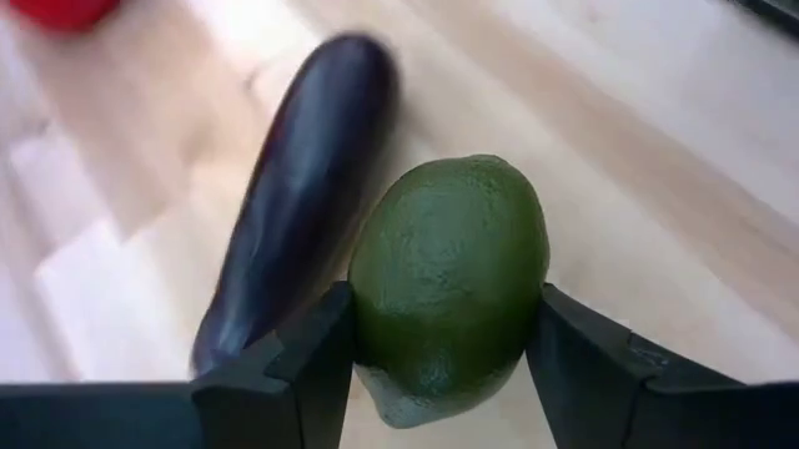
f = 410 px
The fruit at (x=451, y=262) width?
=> 4.3cm
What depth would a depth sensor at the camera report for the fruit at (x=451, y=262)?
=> 8.8cm
